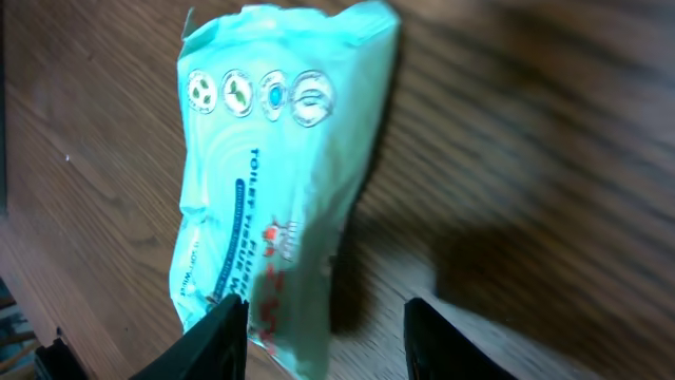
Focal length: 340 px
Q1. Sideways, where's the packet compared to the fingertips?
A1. 1.6 cm left.

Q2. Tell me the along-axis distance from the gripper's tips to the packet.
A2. Still 1.6 cm.

